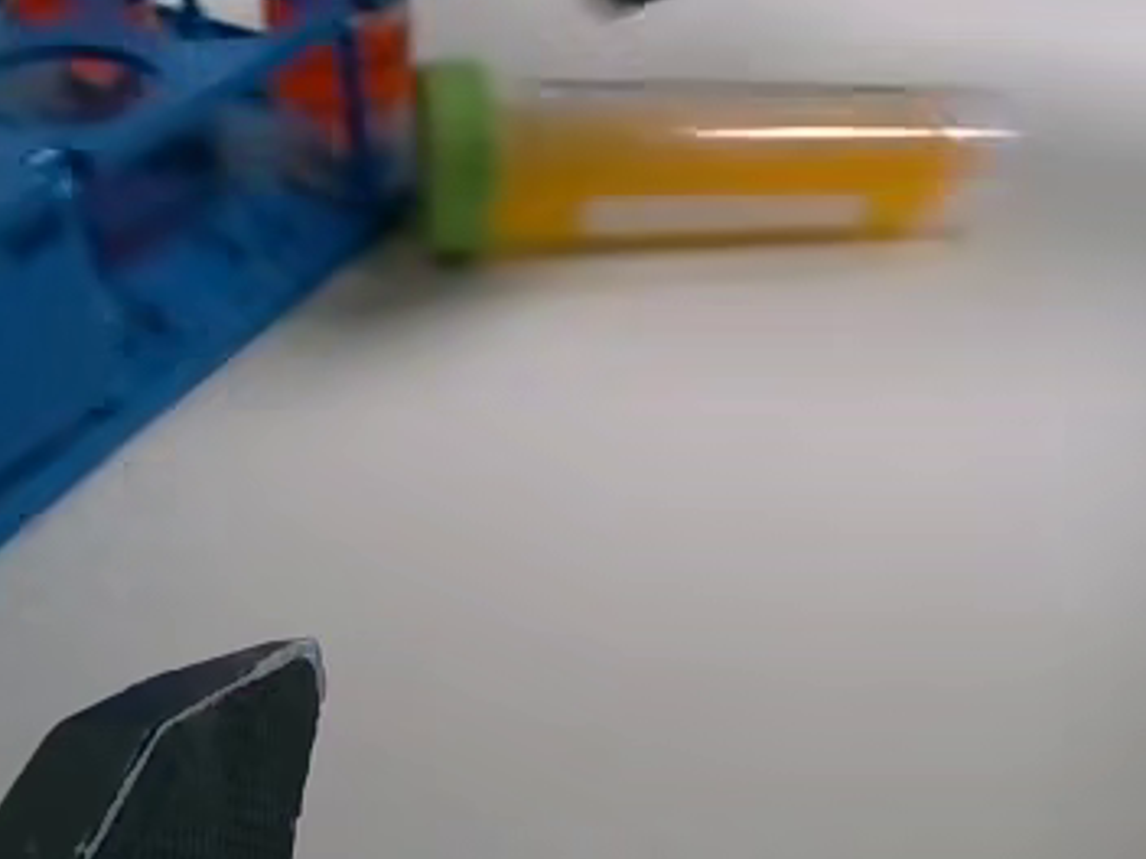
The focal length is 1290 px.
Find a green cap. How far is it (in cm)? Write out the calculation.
Pixel: (454, 102)
Endpoints: (457, 60), (457, 258)
Size in pixels = 258 - 60 = 198 px
Physical size ~ 3.4 cm
Distance = focal length * physical size / size in pixels = 1290 * 3.4 / 198 = 22.2 cm
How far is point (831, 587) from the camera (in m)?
0.189
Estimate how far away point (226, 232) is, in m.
0.223
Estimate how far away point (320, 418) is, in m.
0.208
